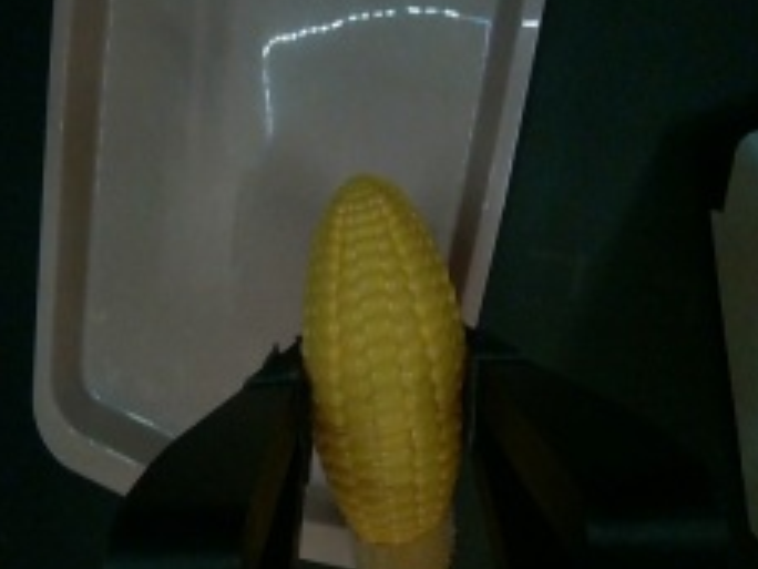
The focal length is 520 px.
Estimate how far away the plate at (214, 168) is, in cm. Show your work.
Real size ≈ 15.5 cm
Opposite edges: (44, 164), (505, 188)
Size in the image = √((505 − 44)² + (188 − 164)²) = 462 px
Distance from the camera = focal length × real size ÷ size in the image = 520 × 15.5 ÷ 462 = 17.4 cm
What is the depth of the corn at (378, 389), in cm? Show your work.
Real size ≈ 3.3 cm
Opposite edges: (310, 389), (460, 389)
Size in the image = 460 − 310 = 150 px
Distance from the camera = focal length × real size ÷ size in the image = 520 × 3.3 ÷ 150 = 11.4 cm
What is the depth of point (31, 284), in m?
0.202
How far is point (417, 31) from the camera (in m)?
0.168
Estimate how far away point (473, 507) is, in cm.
19.1
